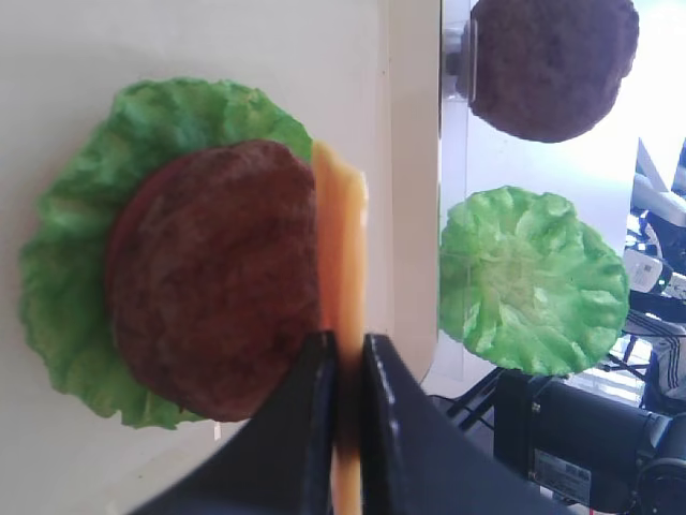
Input: i need the depth for the surface at column 445, row 370
Use inches.
Output: I'd estimate 12.8 inches.
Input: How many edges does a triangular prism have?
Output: A triangular prism has nine edges.
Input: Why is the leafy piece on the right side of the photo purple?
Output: The leafy piece on the right is not purple; it is light green.
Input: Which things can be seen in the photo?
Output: The photo shows two brown patties, two green lettuce-like pieces, a thin yellow-orange item, dark gripper fingers, and some black equipment.
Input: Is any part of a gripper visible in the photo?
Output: Yes, it is.
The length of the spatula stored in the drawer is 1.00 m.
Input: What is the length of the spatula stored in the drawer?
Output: 1.00 m
Input: Compare the depth of the cheese at column 341, row 259 and the patty at column 209, row 279. Which is farther?
Output: Farther: the patty
